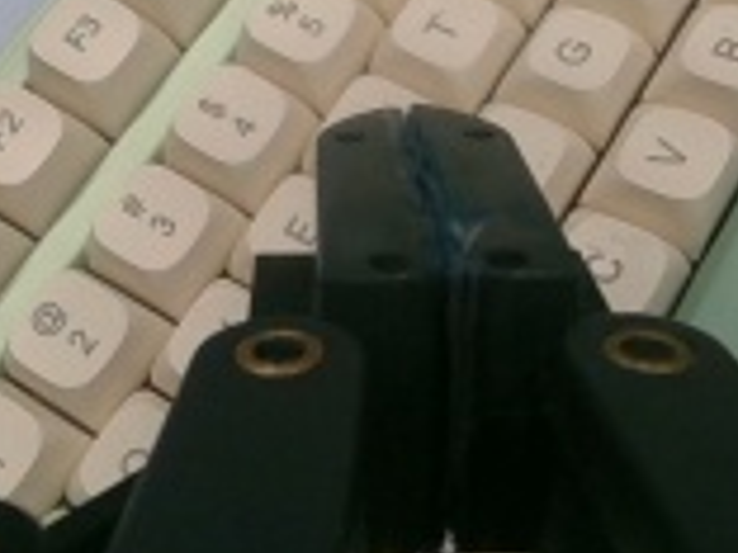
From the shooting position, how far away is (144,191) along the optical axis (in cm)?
14.3

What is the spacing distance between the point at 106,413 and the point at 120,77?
50 mm

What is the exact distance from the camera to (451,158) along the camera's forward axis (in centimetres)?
10.2

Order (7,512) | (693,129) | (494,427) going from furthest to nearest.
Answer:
1. (693,129)
2. (494,427)
3. (7,512)

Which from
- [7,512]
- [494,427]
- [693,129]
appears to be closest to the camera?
[7,512]

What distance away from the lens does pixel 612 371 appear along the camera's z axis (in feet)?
0.249

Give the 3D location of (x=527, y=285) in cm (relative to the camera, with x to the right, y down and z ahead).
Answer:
(1.3, 0.1, 8.3)

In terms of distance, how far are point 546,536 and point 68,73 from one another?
10.1cm

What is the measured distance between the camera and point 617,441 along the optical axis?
0.070 metres

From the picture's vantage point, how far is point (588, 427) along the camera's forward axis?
0.243ft

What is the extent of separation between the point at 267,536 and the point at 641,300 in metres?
0.081

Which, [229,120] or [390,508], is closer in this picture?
[390,508]

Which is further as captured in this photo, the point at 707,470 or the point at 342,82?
the point at 342,82

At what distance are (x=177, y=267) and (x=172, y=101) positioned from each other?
30 mm

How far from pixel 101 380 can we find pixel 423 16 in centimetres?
7.0

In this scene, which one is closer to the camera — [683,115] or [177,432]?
[177,432]

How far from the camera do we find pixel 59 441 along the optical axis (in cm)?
13.3

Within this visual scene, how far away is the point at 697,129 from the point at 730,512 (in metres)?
0.086

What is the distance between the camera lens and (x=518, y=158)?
0.103 m

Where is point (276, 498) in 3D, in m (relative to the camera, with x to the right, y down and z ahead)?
(-0.006, 0.014, 0.063)

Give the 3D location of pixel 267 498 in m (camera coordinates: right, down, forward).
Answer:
(-0.006, 0.014, 0.063)

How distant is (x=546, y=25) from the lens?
14.8 centimetres

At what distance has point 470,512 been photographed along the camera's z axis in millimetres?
88
